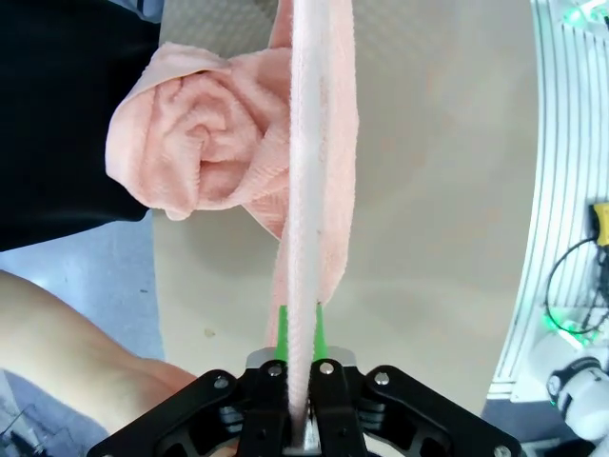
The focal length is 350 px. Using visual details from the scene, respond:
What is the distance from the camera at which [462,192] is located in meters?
0.447

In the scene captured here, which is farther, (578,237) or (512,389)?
(512,389)

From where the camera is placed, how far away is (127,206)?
0.530m

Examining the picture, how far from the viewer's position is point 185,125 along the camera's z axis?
1.432 feet

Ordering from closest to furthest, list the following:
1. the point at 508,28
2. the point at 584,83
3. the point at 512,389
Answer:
the point at 508,28 < the point at 584,83 < the point at 512,389

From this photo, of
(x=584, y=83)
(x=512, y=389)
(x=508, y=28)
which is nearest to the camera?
(x=508, y=28)

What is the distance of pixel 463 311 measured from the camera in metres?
0.480

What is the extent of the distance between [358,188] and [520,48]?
0.336 m

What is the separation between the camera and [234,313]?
54.3 centimetres

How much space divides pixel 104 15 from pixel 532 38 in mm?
628

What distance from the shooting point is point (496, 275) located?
460 mm

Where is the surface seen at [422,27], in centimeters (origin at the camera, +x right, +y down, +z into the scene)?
(16.7, -29.2, 40.8)

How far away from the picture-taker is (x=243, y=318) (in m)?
0.542

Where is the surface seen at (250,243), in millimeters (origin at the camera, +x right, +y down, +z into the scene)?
(-79, 14, 514)

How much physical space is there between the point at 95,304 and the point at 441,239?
1862mm

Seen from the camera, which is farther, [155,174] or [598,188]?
[598,188]

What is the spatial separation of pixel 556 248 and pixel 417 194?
1.211 ft

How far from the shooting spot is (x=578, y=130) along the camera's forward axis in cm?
50.6

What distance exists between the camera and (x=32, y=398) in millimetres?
2083

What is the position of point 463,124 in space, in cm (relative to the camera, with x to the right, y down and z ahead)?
(22.2, -15.2, 42.8)

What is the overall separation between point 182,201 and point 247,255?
5.04 inches

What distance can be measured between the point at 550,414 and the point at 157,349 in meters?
2.185

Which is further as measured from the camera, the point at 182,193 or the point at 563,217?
the point at 563,217
